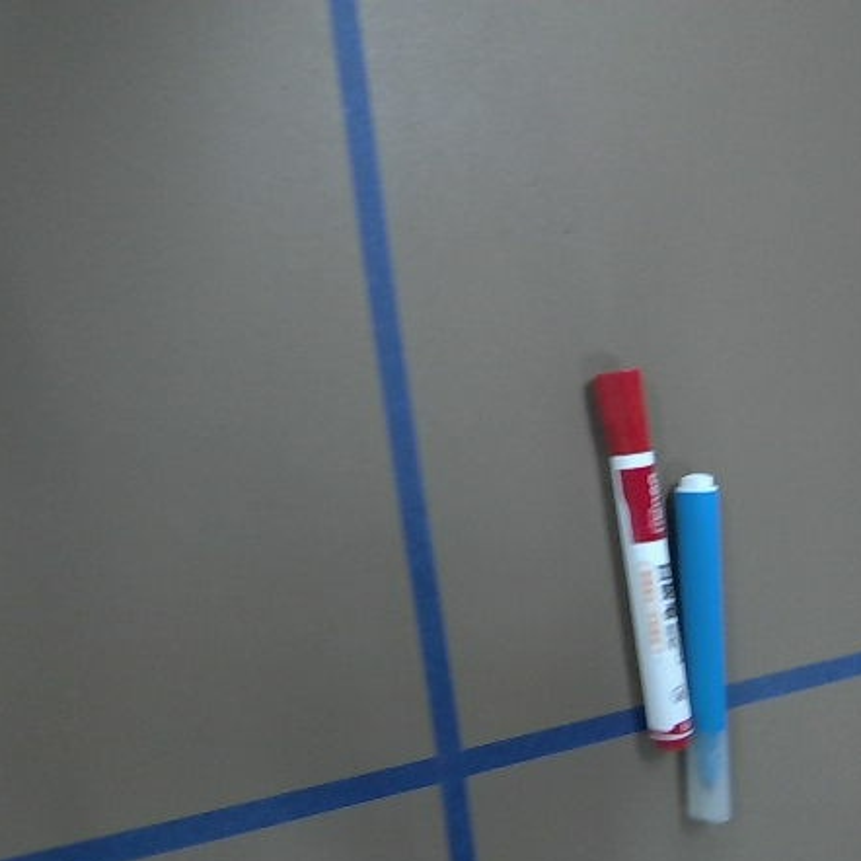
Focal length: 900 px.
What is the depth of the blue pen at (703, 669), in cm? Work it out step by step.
Actual span ≈ 13.8 cm
Edges: (696, 474), (710, 820)
Apparent span = √((710 - 696)² + (820 - 474)²) = 346 px
Depth = focal length × actual span / apparent span = 900 × 13.8 / 346 = 35.9 cm
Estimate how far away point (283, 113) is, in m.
0.296
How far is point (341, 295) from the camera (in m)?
0.304
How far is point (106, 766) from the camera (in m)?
0.284
